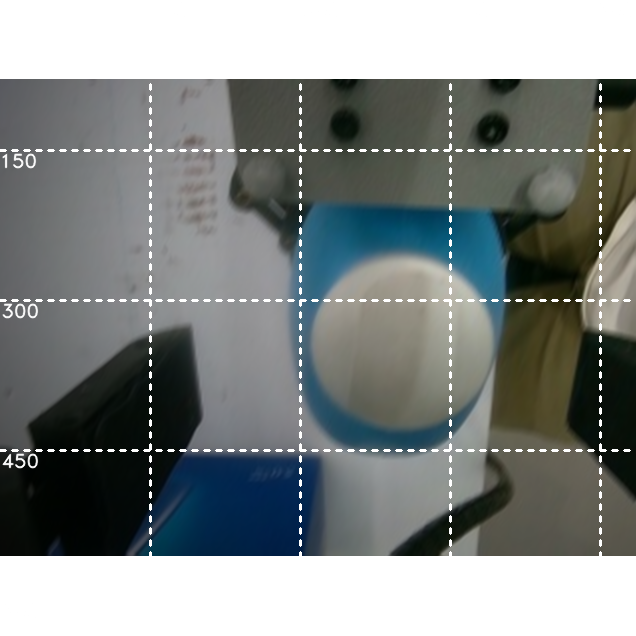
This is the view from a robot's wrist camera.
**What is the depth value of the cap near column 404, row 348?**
3.4 inches

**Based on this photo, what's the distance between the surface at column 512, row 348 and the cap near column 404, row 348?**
16.5 inches

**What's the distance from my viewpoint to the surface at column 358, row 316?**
3.4 inches

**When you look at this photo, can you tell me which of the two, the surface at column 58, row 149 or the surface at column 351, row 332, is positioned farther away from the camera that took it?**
the surface at column 58, row 149

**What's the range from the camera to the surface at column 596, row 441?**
3.3 inches

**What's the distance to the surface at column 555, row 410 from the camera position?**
16.7 inches

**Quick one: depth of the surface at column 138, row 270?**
13.8 inches

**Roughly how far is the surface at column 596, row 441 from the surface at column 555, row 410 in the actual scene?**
15.5 inches

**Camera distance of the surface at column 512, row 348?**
18.0 inches

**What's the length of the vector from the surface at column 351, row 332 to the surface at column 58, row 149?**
13.7 inches

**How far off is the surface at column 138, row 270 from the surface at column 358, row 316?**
12.0 inches

